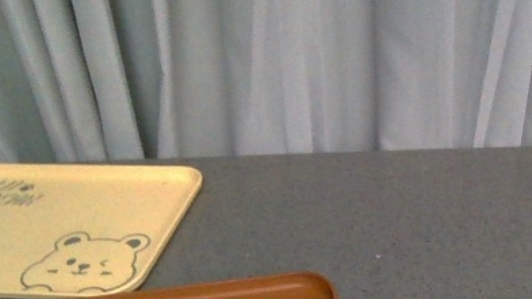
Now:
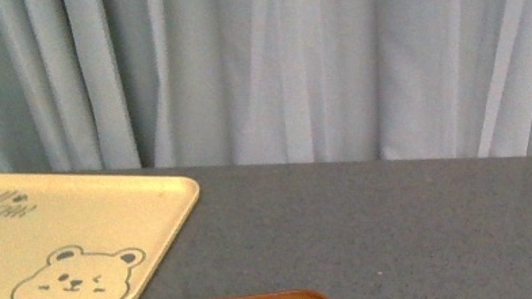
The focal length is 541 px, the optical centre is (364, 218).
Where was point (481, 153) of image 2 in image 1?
[476, 143]
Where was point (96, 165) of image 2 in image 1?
[101, 156]
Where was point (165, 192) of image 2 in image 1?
[169, 181]
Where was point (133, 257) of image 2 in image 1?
[138, 242]
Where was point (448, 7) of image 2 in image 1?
[444, 0]
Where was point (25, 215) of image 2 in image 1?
[31, 204]
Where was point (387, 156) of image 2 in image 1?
[385, 146]
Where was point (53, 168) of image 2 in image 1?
[59, 159]
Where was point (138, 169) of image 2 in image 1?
[142, 160]
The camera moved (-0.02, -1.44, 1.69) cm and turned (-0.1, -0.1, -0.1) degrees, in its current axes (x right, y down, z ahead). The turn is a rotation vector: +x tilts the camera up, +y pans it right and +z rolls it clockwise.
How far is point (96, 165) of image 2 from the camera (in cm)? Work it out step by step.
Same point in image 1: (101, 156)
Lens distortion: small
Without the rotation = (101, 156) rotated by (0.1, 0.1, 0.1) degrees = (102, 155)
Parallax in y = 155 − 165 = -10 px
Pixels from centre = 155 − 218 = -63 px
Depth = (focal length × move down − pixels from centre × move ahead) / parallax = (541 × (-1.44) − (-63) × 1.69) / (-10) = (-779.04 − (-106.47)) / (-10) = -672.57 / (-10) = 67.3 cm
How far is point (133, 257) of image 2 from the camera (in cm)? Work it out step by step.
Same point in image 1: (138, 242)
Lens distortion: small
Without the rotation = (138, 242) rotated by (0.1, 0.1, 0.1) degrees = (139, 241)
Parallax in y = 241 − 257 = -16 px
Pixels from centre = 241 − 218 = 23 px
Depth = (focal length × move down − pixels from centre × move ahead) / parallax = (541 × (-1.44) − 23 × 1.69) / (-16) = (-779.04 − 38.87) / (-16) = -817.91 / (-16) = 51.1 cm
